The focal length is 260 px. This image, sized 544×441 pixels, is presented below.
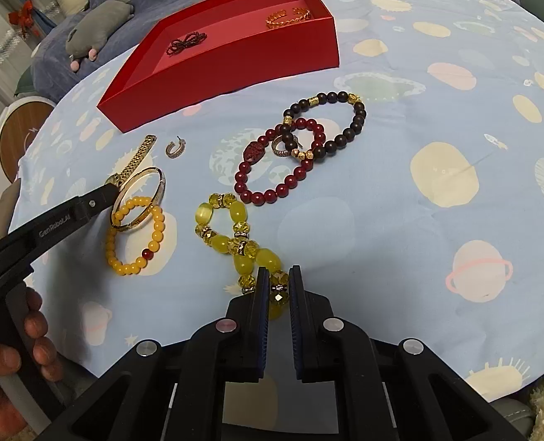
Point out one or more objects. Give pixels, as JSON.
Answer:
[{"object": "orange bead bracelet", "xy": [135, 232]}, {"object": "red bead bracelet", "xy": [279, 166]}, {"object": "dark bead bracelet", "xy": [345, 120]}, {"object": "gold bangle", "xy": [139, 199]}, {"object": "yellow stone bracelet", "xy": [233, 232]}]

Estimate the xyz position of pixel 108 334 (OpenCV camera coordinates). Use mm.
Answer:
(-120, 84, 147)

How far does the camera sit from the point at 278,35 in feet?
0.53

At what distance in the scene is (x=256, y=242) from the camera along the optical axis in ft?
0.48

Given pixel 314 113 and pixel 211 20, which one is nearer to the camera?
pixel 314 113

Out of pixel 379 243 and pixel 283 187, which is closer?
pixel 379 243

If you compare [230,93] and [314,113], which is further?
[230,93]

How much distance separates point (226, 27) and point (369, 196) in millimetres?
344

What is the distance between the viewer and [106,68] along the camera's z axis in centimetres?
43.8

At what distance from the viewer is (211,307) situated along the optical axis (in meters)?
0.14

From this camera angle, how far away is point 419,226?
0.402 ft

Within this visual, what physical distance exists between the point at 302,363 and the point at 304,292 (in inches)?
1.30

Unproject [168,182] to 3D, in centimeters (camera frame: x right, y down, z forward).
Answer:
(-8.1, -3.0, 18.9)

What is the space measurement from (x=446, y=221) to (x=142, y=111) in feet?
0.90

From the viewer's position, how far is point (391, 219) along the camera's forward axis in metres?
0.13

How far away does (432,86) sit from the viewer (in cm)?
15.8

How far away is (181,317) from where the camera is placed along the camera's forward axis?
0.456ft

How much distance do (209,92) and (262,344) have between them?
0.705 ft
